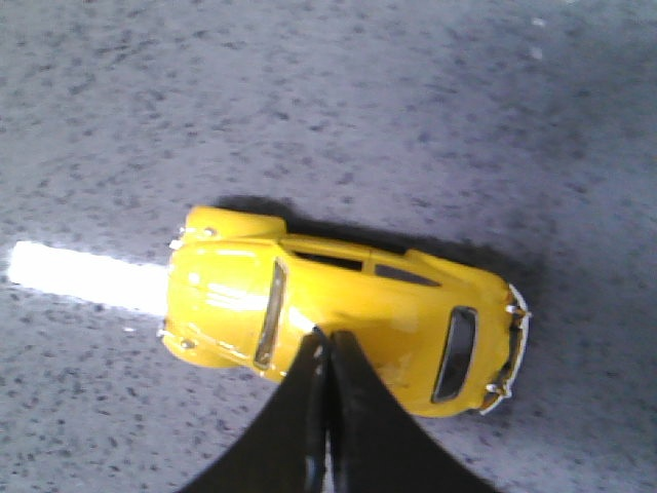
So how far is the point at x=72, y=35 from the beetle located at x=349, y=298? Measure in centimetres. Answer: 12.6 centimetres
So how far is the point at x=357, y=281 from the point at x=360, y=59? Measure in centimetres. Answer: 7.5 centimetres
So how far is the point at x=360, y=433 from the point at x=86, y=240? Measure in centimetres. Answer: 13.0 centimetres
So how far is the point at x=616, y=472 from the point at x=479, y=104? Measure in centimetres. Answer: 12.7 centimetres
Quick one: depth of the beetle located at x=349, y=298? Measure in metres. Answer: 0.128 metres
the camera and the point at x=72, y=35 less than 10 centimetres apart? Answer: No
